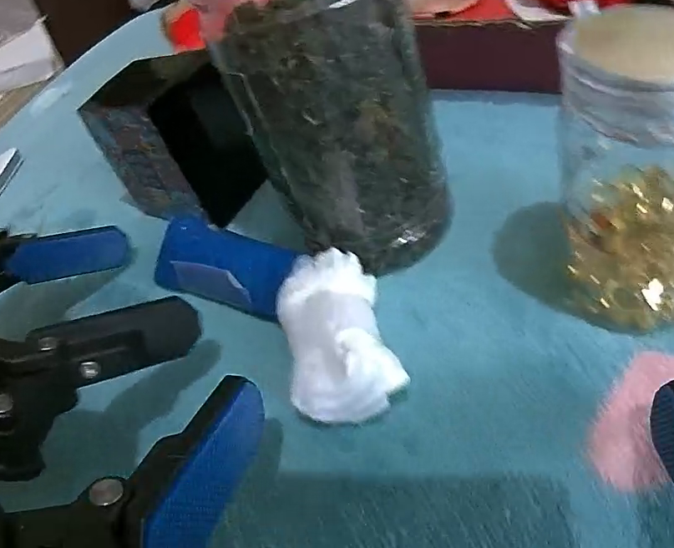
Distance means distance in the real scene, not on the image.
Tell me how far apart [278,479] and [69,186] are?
0.27 meters

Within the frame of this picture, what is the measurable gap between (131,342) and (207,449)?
57 mm

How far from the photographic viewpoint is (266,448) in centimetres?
14.4

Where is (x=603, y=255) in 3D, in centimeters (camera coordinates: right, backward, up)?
(6.4, -11.3, 0.4)

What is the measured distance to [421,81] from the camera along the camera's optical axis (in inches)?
5.53

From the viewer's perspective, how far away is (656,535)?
8.9 centimetres

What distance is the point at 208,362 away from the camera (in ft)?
0.57

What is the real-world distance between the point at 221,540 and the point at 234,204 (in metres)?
0.14

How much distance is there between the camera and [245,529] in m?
0.13

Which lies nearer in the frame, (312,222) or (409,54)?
(409,54)

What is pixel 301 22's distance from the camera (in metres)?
0.11

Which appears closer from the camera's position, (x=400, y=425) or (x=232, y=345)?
(x=400, y=425)

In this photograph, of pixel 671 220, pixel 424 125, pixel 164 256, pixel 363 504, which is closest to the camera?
pixel 671 220

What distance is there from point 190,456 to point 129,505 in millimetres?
17

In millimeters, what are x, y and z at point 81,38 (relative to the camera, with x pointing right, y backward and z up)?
(-771, -1241, 638)

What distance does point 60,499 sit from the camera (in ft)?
0.51

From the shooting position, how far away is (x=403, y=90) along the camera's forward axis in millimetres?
134

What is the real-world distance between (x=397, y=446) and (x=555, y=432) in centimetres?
4.1

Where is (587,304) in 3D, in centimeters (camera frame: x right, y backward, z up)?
(7.0, -13.3, -0.9)

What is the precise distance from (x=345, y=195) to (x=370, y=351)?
0.154ft

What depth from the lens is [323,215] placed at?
0.512 ft

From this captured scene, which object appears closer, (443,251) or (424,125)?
(424,125)

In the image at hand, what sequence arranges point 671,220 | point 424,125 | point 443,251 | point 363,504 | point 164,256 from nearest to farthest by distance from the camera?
point 671,220, point 363,504, point 424,125, point 443,251, point 164,256
